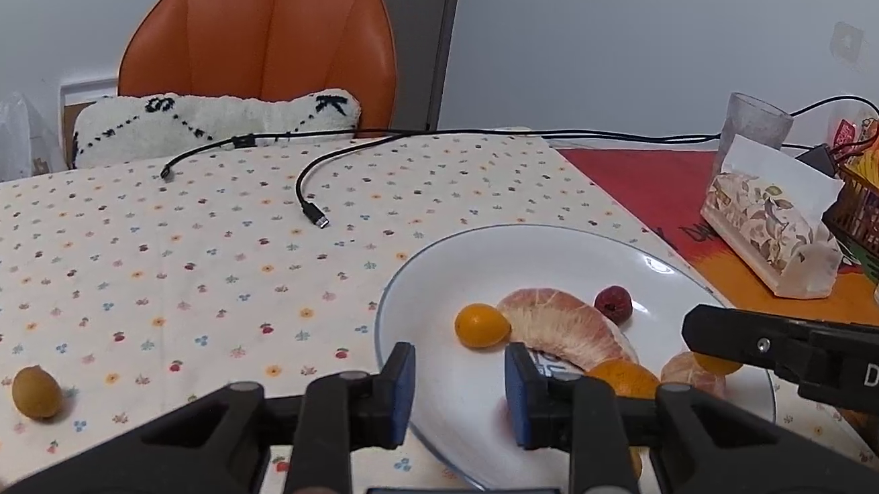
Compared to 0.6 inches, is the orange fruit at pixel [480, 325] wider? Yes
Which of these is closer to the viewer: the white plate or the small dark red fruit at pixel [614, 301]? The white plate
